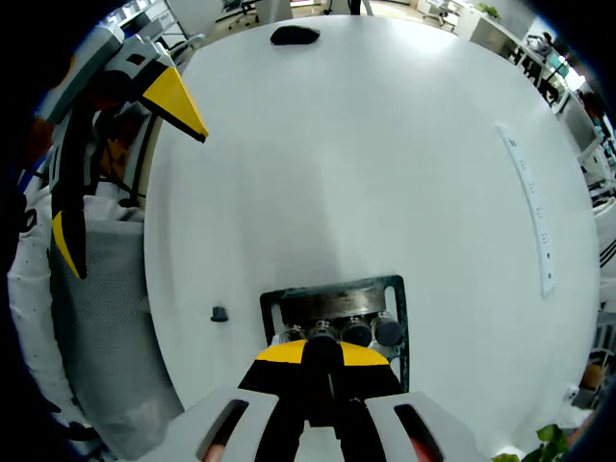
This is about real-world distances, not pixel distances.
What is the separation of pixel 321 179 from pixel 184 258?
180 millimetres

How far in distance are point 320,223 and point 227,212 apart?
101 mm

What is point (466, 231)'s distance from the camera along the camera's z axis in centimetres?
18.7

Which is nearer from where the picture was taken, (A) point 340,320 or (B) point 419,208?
(A) point 340,320

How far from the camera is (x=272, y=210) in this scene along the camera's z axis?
0.201 m

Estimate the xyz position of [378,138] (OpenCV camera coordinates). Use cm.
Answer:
(7.0, -12.4, 20.5)

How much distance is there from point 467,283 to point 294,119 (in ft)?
0.912

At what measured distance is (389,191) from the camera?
19.7cm

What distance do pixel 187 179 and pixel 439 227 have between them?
30.5 cm

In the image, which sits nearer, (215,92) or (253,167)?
(253,167)

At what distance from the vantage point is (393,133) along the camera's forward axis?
20.5 cm

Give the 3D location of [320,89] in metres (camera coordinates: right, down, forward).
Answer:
(0.003, -0.212, 0.220)

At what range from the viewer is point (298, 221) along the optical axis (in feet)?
0.649

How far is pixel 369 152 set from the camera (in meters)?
0.203

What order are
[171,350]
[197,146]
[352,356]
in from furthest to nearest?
1. [197,146]
2. [171,350]
3. [352,356]

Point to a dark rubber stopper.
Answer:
(322,349)

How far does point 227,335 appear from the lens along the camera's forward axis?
0.188 meters

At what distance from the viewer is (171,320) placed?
19.3 cm
